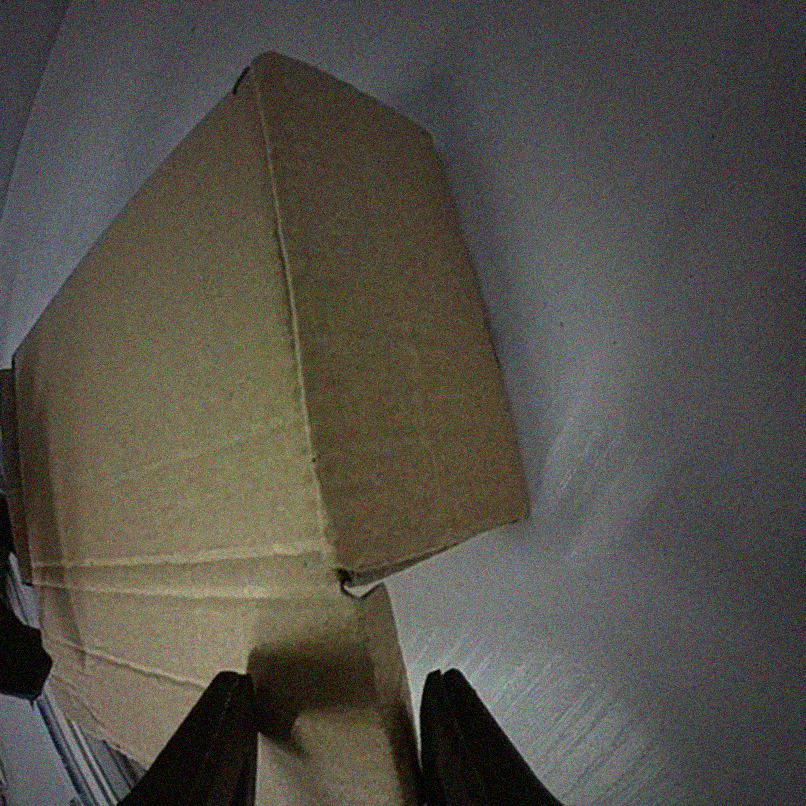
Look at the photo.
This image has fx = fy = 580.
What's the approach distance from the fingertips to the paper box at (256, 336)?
About 0.026 m.

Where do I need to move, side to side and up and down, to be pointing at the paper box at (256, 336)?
Left by 0.013 m, up by 0.057 m.

